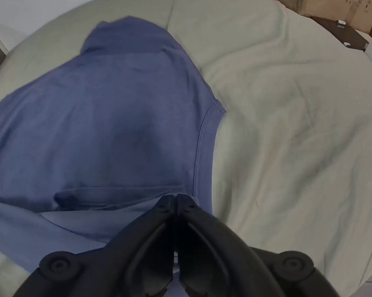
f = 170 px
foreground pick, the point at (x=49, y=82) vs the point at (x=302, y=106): the point at (x=302, y=106)
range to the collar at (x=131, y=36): 26cm
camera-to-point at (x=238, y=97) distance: 20cm
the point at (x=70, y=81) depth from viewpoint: 25cm
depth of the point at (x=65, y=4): 50cm
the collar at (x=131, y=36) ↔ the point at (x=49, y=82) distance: 21cm
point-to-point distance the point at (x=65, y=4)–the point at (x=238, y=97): 104cm
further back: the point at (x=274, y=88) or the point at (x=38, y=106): the point at (x=38, y=106)
